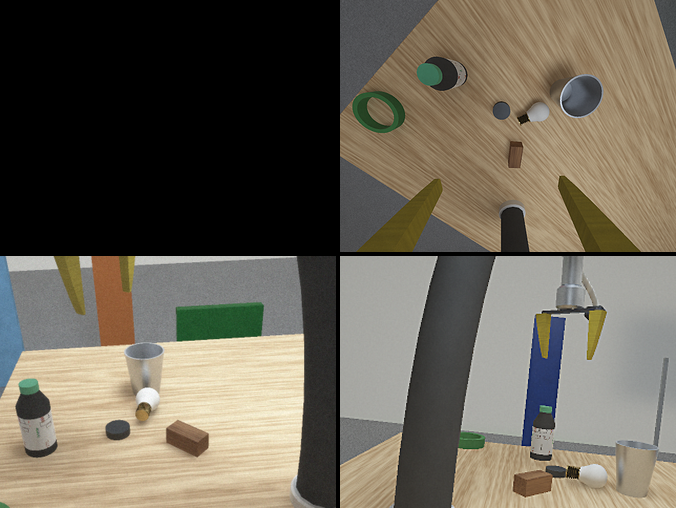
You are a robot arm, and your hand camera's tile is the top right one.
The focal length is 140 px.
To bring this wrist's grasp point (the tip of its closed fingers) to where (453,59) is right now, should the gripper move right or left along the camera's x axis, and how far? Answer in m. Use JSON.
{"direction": "left", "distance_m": 0.114}

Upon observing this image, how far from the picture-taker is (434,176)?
0.412 meters

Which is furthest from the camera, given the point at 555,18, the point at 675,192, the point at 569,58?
the point at 675,192

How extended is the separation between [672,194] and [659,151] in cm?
22.2

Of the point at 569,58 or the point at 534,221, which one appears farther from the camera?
the point at 534,221

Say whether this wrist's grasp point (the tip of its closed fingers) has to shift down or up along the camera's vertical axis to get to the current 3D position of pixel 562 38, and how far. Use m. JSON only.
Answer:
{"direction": "up", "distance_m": 0.241}

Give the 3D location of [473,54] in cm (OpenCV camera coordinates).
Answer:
(-7.6, -15.7, 30.1)

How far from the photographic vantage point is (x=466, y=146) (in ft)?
1.252

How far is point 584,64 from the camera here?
0.320 metres

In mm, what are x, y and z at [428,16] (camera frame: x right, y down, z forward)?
(-157, -218, 273)

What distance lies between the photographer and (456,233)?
171.7cm

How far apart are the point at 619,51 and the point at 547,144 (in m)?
0.274

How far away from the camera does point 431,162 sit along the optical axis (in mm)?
394

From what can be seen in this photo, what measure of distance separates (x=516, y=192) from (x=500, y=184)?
62mm

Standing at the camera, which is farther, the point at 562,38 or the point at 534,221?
the point at 534,221

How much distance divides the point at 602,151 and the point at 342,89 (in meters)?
1.726

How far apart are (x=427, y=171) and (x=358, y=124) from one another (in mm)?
204

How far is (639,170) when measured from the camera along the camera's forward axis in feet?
1.459

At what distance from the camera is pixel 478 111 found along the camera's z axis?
0.348 metres

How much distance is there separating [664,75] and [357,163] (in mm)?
838

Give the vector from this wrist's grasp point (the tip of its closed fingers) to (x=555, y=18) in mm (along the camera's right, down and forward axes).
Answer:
(105, -272, 164)

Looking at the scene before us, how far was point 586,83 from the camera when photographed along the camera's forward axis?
0.910 ft

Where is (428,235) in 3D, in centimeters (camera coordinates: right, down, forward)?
(-99.1, 135.5, 170.8)

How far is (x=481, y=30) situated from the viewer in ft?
0.940

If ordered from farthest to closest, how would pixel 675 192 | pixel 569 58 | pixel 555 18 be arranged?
pixel 675 192
pixel 569 58
pixel 555 18

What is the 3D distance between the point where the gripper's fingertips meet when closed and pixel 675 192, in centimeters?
73.1
